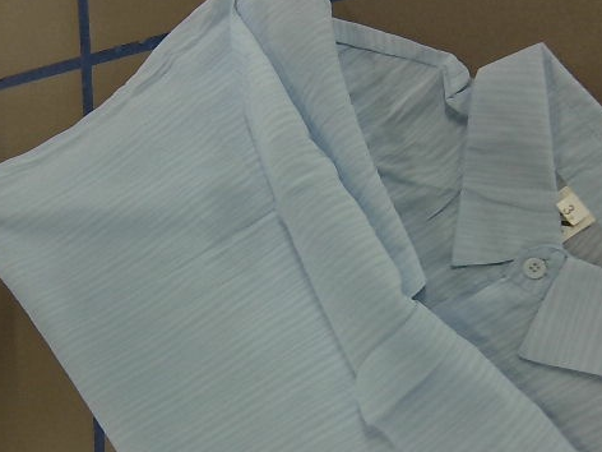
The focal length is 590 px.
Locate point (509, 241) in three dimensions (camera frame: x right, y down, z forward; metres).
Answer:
(0.120, 0.009, 0.340)

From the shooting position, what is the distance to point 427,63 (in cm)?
37.2

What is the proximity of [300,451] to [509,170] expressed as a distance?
212mm

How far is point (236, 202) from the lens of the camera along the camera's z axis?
39.7 centimetres

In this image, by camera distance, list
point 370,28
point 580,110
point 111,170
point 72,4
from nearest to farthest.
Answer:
1. point 580,110
2. point 370,28
3. point 111,170
4. point 72,4

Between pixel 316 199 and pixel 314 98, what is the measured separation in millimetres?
67

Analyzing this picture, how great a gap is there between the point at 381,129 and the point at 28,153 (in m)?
0.282

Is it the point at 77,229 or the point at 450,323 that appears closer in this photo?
the point at 450,323

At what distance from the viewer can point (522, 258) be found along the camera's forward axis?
33.7cm

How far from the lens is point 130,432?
1.353ft

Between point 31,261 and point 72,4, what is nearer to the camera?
point 31,261

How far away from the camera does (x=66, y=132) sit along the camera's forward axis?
0.459 meters

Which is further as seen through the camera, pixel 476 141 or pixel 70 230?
pixel 70 230

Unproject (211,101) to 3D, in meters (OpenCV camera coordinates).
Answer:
(-0.063, -0.086, 0.413)

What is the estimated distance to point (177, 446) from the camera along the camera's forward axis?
397mm

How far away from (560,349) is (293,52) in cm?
24.3

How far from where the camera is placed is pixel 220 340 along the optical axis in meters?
0.392

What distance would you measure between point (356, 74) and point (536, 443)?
9.61 inches

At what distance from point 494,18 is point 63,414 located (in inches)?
16.45

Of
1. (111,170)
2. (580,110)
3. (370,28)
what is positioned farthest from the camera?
(111,170)

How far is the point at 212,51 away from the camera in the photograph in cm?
41.7

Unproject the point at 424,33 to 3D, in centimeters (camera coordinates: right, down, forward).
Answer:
(7.7, -12.1, 37.7)

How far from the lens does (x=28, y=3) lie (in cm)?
50.2
